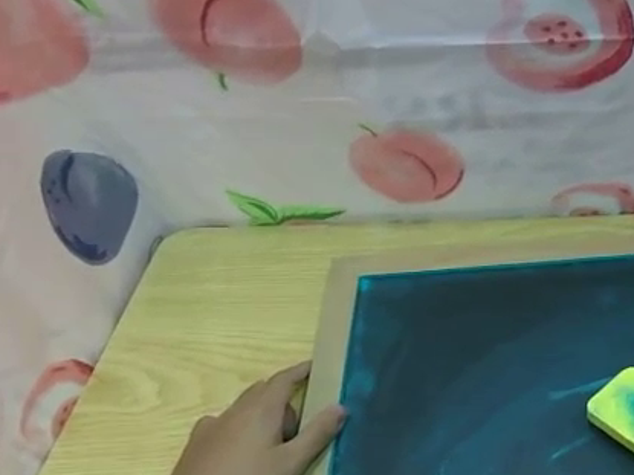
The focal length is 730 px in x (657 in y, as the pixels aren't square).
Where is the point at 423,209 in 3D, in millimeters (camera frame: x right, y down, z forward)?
(93, -28, 643)

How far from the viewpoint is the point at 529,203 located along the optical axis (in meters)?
0.61

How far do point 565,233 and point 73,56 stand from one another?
39.2 cm

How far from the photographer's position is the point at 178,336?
0.63 m

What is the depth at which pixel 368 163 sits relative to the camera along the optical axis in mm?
607

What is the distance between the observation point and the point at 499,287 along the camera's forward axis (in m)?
0.56

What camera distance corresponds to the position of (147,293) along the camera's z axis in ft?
2.25

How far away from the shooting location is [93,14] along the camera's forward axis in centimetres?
56.3

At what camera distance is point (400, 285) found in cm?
58.9

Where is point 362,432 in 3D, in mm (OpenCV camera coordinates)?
(30, 147, 497)

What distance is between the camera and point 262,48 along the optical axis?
538 millimetres

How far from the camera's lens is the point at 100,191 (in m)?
0.67

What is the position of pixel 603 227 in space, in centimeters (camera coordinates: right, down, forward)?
(23.7, -1.2, 58.6)

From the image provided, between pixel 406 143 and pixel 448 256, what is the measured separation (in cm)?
10.6
